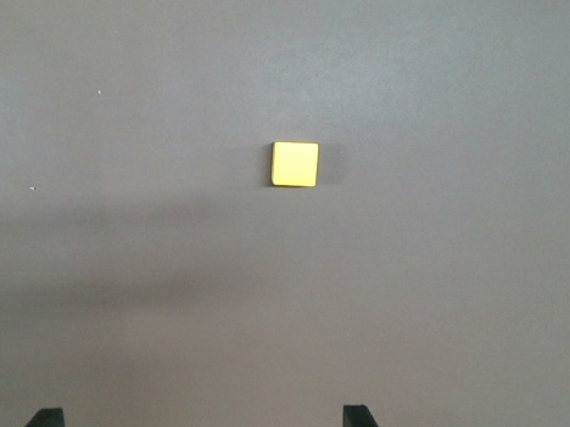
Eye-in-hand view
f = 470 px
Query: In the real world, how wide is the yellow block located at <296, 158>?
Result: 5.2 cm.
